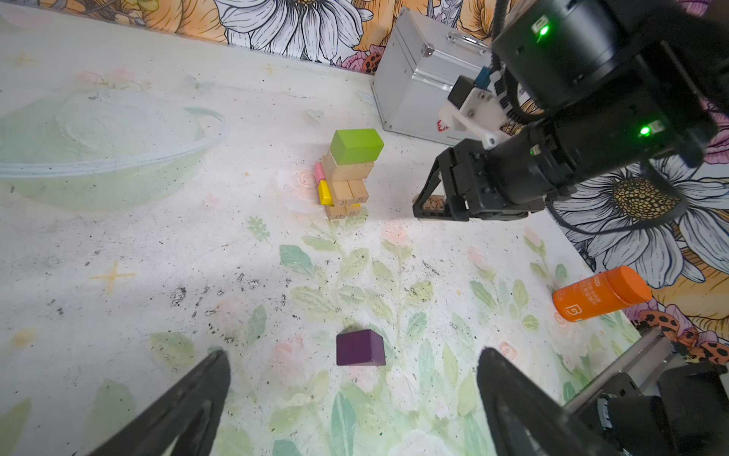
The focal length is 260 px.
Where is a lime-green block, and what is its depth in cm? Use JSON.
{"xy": [355, 146], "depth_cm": 31.3}
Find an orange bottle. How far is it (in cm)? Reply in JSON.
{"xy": [613, 290], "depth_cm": 37.5}
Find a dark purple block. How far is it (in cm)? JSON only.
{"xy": [360, 347], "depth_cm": 27.0}
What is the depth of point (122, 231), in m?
0.27
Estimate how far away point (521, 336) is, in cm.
38.4
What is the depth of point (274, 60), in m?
0.53
